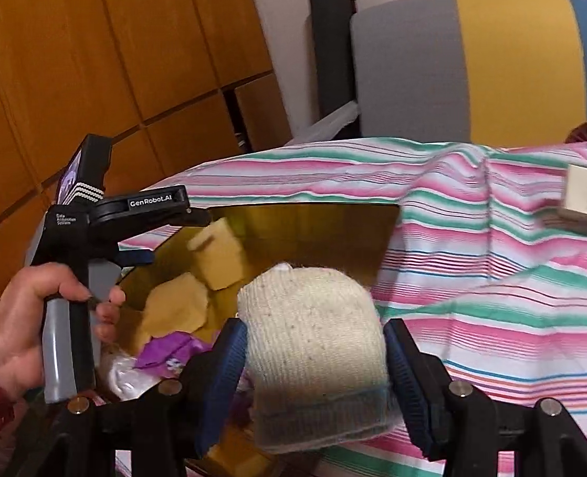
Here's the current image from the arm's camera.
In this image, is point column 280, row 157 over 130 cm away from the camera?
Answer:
no
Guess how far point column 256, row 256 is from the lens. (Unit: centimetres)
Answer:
38.9
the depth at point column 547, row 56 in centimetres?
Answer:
57.6
